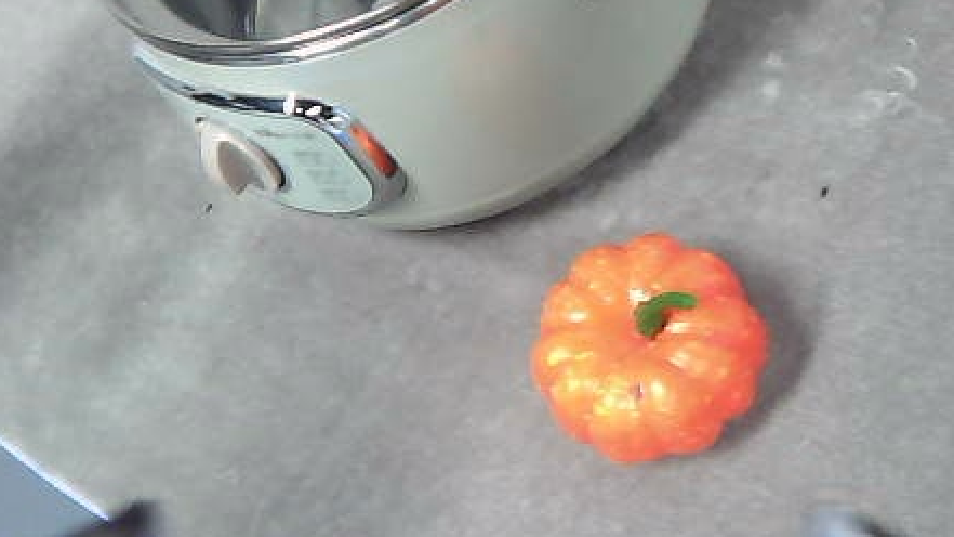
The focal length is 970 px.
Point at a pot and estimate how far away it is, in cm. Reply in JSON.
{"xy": [401, 24], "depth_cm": 31.6}
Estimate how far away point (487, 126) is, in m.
0.361
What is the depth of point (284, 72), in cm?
33.4
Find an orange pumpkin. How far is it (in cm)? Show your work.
Location: (652, 349)
Edge pixels: (588, 249), (706, 446)
Size in the image = sqrt((706 - 588)^2 + (446 - 249)^2) = 230 px
True size: about 8.2 cm
Distance = focal length * true size / size in the image = 970 * 8.2 / 230 = 34.6 cm
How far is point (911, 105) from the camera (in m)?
0.387
